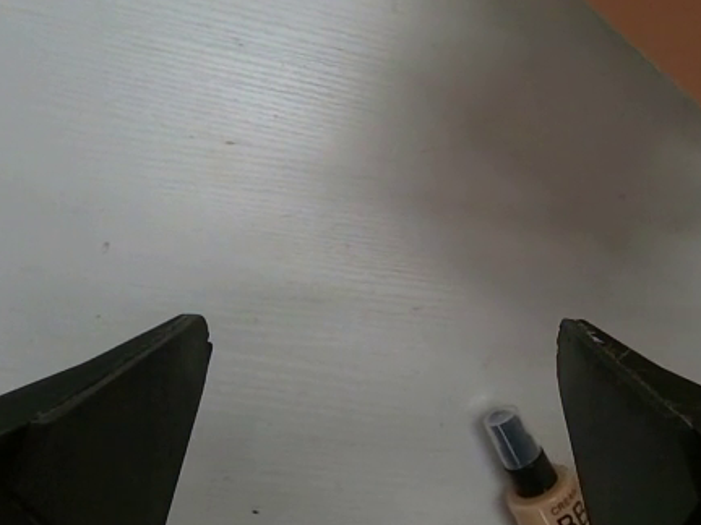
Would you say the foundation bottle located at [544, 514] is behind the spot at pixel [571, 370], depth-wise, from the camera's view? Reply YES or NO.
YES

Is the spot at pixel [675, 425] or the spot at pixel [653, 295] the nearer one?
spot at pixel [675, 425]

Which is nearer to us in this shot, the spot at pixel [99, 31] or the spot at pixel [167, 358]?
spot at pixel [167, 358]

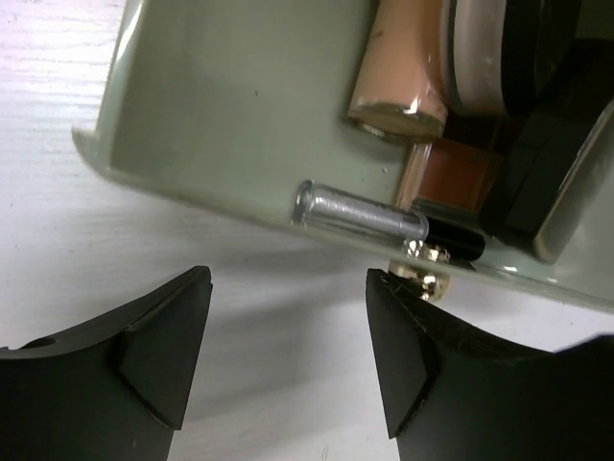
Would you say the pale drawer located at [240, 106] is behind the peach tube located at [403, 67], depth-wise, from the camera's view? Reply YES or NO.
YES

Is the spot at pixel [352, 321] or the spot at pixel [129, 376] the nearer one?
spot at pixel [129, 376]

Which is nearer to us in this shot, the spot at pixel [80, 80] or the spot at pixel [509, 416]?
spot at pixel [509, 416]

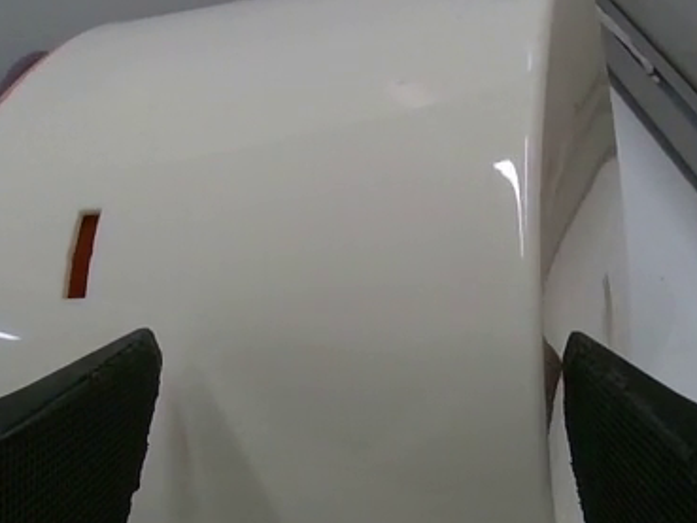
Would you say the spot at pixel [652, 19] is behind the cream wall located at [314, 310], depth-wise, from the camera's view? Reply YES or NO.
YES

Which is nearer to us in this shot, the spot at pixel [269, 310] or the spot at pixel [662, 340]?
spot at pixel [269, 310]

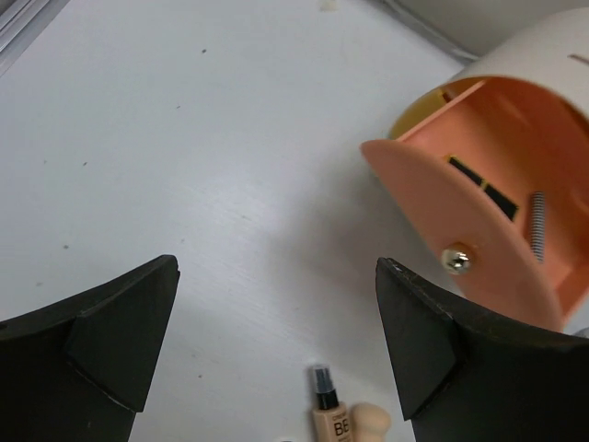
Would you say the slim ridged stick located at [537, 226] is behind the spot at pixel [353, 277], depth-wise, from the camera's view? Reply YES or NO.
NO

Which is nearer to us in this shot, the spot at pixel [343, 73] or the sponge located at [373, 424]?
sponge located at [373, 424]

